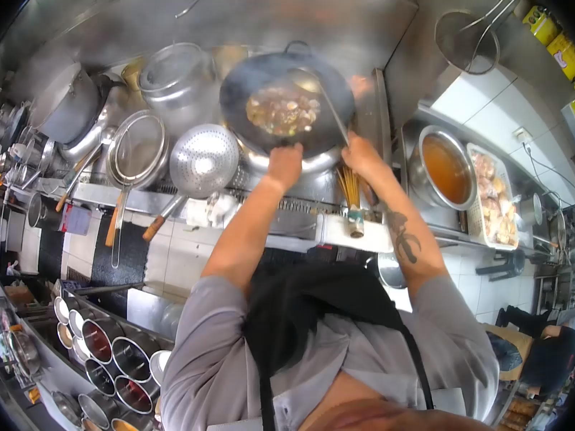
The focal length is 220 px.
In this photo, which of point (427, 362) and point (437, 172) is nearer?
point (427, 362)

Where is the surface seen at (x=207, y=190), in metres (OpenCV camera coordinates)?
(-0.269, -0.086, 0.704)

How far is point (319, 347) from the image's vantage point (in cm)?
22.0

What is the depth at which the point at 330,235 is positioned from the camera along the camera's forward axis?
26.95 inches

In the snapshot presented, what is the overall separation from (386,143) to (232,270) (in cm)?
78.9

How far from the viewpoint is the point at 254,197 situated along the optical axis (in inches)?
17.48

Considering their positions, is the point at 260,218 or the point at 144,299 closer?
the point at 260,218

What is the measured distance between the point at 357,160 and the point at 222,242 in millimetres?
311

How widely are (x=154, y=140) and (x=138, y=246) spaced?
110.9 cm

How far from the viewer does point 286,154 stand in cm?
50.8

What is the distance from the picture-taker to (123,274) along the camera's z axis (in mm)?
1305

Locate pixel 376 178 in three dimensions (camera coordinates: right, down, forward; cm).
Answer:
(17.4, -7.3, 40.3)

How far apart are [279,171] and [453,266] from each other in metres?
2.287

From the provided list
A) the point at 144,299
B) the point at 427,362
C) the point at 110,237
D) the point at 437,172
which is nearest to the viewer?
the point at 427,362

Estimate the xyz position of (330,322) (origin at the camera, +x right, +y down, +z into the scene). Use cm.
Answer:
(5.9, 14.4, 26.8)

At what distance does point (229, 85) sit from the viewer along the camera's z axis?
1.975ft

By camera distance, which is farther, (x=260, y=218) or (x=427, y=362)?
(x=260, y=218)

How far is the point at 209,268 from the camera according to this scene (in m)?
0.352

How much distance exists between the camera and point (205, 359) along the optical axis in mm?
196

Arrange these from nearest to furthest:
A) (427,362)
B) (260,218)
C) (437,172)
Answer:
(427,362)
(260,218)
(437,172)

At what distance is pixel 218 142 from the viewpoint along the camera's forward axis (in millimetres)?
732

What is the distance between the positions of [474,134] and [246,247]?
0.926 m

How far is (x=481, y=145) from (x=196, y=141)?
114.0cm
